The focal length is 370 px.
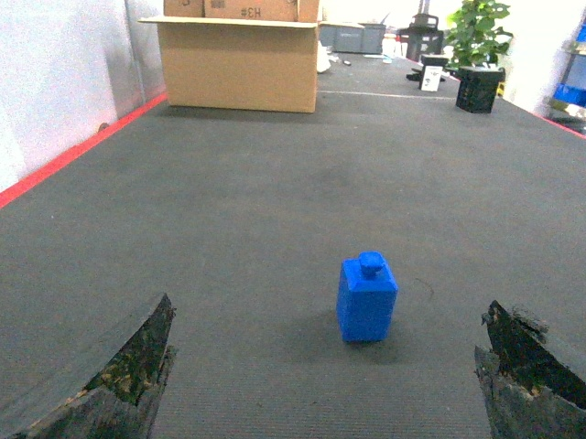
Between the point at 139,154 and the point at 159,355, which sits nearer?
the point at 159,355

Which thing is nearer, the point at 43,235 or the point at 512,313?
the point at 512,313

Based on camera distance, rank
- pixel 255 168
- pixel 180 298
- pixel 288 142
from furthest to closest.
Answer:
pixel 288 142 > pixel 255 168 > pixel 180 298

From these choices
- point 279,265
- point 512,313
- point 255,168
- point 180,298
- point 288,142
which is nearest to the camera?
point 512,313

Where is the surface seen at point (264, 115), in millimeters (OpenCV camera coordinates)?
(-111, -335, 1098)

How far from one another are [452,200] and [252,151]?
1.440 ft

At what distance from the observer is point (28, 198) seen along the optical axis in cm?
60.3

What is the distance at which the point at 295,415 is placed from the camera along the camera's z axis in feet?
0.993

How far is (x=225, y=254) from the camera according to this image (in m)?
0.488

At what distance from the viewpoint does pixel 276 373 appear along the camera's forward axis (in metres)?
0.336

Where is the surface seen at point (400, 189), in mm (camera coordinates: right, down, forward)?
(184, -72, 690)

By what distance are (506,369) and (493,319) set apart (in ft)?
0.045

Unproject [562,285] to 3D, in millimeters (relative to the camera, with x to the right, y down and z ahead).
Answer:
(325, 72, 459)

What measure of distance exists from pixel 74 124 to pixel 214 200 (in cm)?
45.8

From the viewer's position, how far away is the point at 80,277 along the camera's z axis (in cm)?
43.8

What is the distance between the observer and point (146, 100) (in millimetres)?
1208

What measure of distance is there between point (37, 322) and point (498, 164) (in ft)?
2.902

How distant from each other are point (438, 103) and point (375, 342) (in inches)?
48.69

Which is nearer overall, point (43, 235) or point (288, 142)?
point (43, 235)

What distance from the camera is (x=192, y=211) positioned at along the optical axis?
587 mm

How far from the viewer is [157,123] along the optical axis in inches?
39.46

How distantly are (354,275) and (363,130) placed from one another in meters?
0.748

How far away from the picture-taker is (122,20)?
1027 mm
